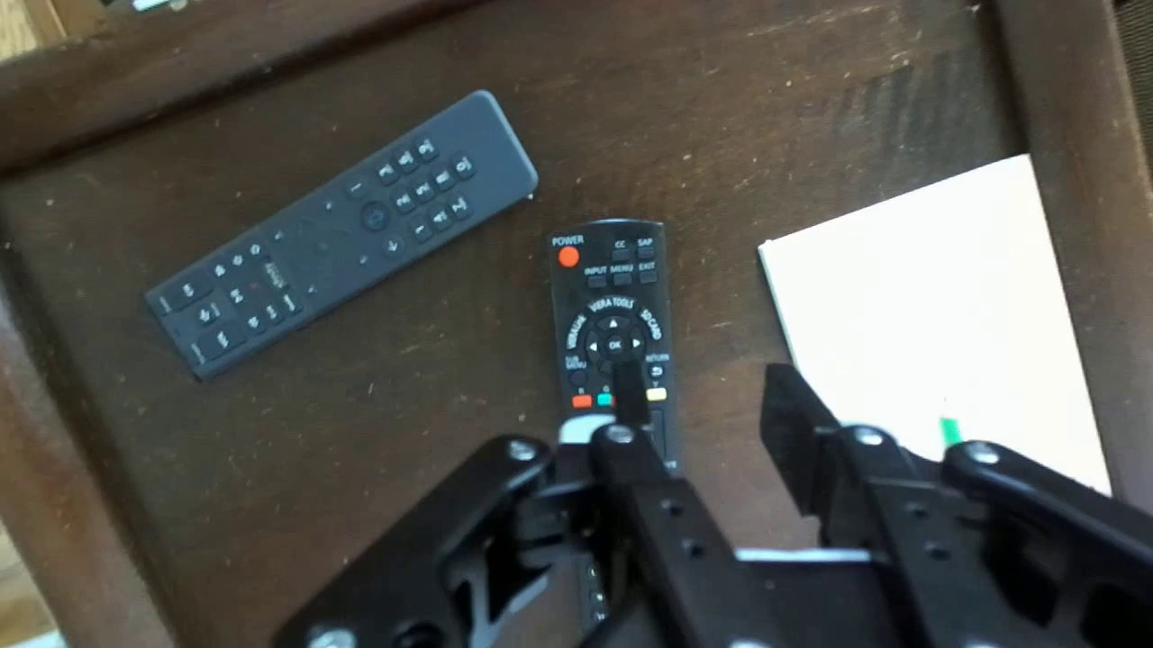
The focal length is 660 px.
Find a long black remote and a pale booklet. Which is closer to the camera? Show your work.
Long black remote: pixel (622, 293), depth ≈ 27.5 cm
Pale booklet: pixel (937, 315), depth ≈ 30.4 cm
Depths: 27.5 < 30.4
Answer: long black remote
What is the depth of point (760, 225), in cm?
29.7
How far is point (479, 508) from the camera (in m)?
0.102
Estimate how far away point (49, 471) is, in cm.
28.6
